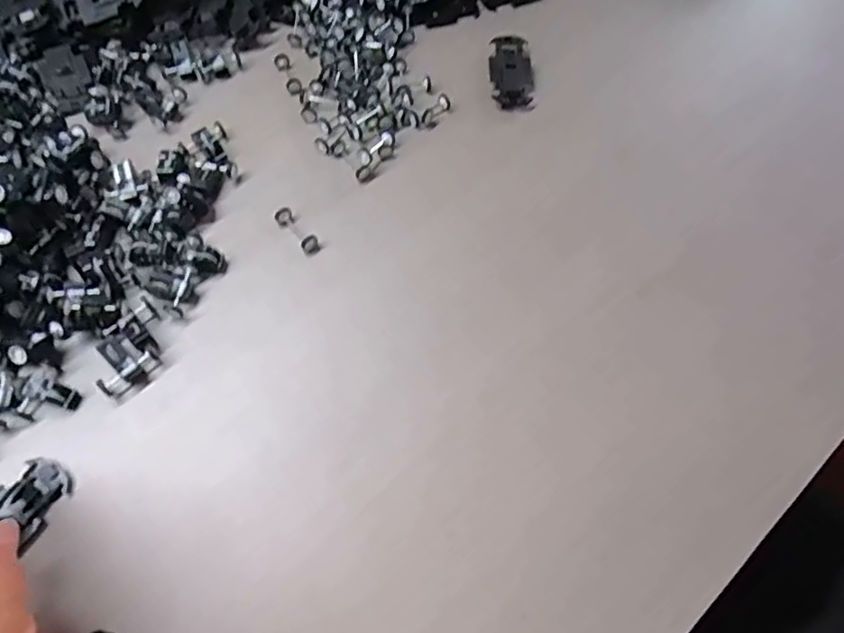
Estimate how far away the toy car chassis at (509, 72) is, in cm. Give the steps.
Edges: (506, 35), (515, 109)
Physical size ≈ 5.3 cm
Size in pixels = √((515 − 506)² + (109 − 35)²) = 75 px
Focal length ≈ 570 px
Depth = focal length × physical size ÷ size in pixels = 570 × 5.3 ÷ 75 = 40.3 cm
